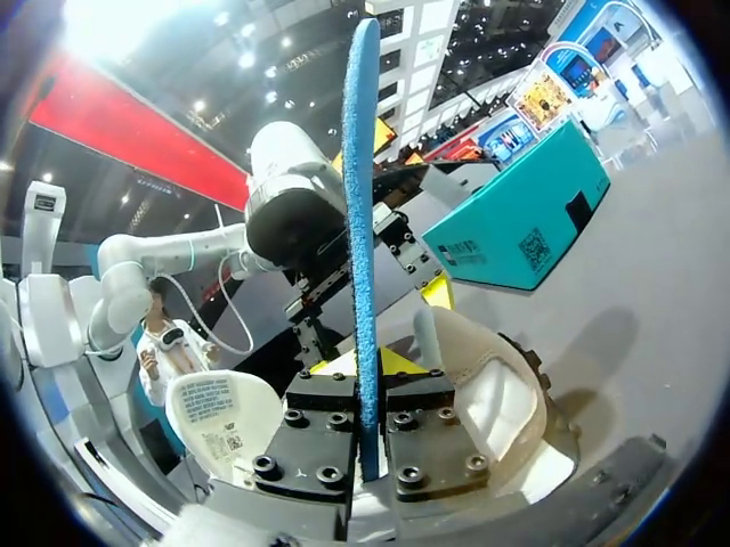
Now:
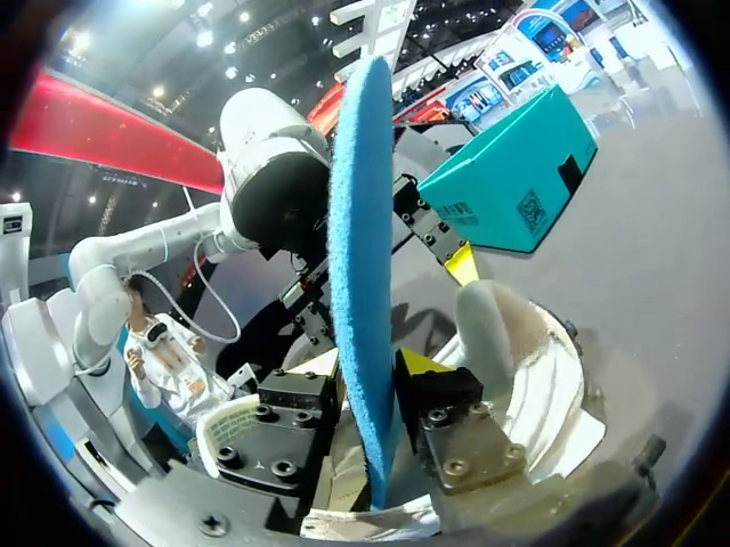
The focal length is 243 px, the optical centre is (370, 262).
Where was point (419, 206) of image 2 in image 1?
[405, 240]
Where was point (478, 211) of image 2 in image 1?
[485, 249]
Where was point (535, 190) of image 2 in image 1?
[539, 228]
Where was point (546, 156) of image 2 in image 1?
[554, 193]
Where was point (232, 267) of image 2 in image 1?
[255, 287]
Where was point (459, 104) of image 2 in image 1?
[491, 142]
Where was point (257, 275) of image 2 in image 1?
[278, 297]
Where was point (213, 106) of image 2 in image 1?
[251, 128]
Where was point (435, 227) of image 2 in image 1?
[417, 258]
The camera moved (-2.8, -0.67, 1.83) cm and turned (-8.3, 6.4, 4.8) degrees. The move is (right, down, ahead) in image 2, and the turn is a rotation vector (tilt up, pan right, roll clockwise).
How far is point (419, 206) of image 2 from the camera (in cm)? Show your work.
Same point in image 1: (405, 240)
Lens distortion: small
Without the rotation = (405, 240) rotated by (8.3, -6.4, -4.8) degrees = (375, 202)
Parallax in x = 375 − 419 = -44 px
Pixels from centre = 375 − 370 = 5 px
Depth = (focal length × move right − pixels from centre × move ahead) / parallax = (243 × (-2.8) − 5 × 1.83) / (-44) = (-680.4 − 9.15) / (-44) = -689.55 / (-44) = 15.7 cm
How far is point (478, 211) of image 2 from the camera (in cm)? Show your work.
Same point in image 1: (485, 249)
Lens distortion: too large to triangulate
Depth by eye ≈ 31.0 cm
